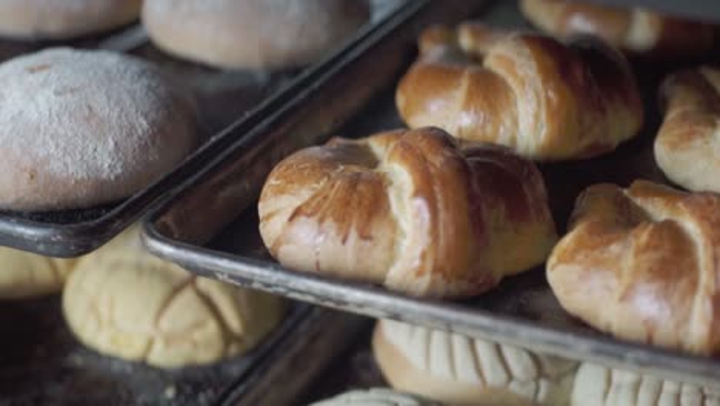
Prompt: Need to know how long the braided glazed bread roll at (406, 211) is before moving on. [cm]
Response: Roughly 12.0 cm.

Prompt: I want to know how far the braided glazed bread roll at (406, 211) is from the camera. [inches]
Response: That's 22.2 in.

